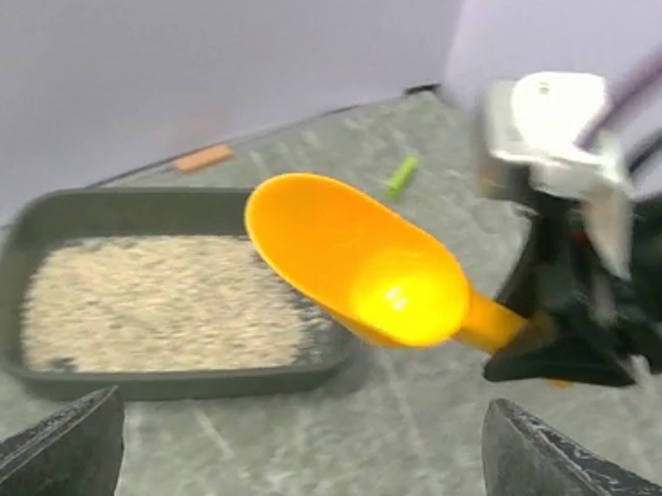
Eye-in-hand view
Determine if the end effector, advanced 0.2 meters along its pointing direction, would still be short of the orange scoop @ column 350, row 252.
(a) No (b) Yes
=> (a)
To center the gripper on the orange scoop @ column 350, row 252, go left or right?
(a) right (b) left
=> (a)
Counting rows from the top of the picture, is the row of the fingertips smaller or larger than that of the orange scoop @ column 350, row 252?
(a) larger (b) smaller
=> (a)
